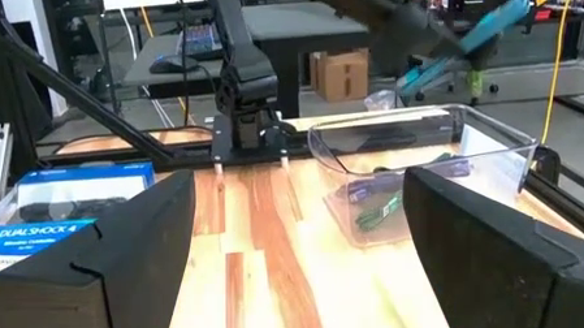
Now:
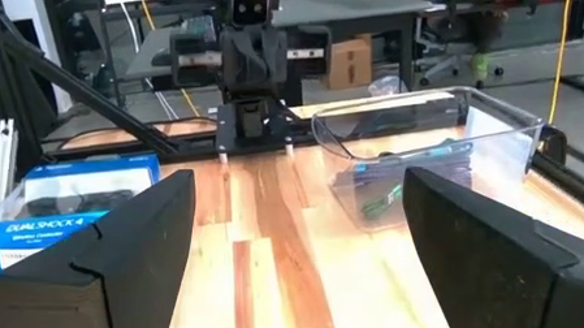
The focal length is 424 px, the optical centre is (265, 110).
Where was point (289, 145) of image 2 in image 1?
[284, 157]
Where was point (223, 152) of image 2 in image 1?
[218, 163]
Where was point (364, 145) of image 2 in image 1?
[360, 159]
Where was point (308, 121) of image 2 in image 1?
[305, 134]
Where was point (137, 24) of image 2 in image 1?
[135, 30]
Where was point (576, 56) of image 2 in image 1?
[570, 76]
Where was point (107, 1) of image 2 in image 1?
[106, 7]
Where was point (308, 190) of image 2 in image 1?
[303, 203]
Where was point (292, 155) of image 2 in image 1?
[287, 168]
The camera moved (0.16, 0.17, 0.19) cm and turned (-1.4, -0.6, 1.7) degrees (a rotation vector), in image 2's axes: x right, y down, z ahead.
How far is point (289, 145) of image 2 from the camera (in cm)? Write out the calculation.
Match in image 1: (284, 157)
Lens distortion: small
Without the rotation = (284, 157) rotated by (1.4, 0.6, -1.7) degrees = (290, 146)
Disparity in x = 290 − 289 = 1 px, too small to triangulate
Estimated depth ≈ 67.9 cm
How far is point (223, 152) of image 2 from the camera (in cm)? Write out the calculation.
Match in image 1: (218, 163)
Lens distortion: small
Without the rotation = (218, 163) rotated by (1.4, 0.6, -1.7) degrees = (224, 154)
Disparity in y = 154 − 152 = 2 px, too small to triangulate
Estimated depth ≈ 66.6 cm
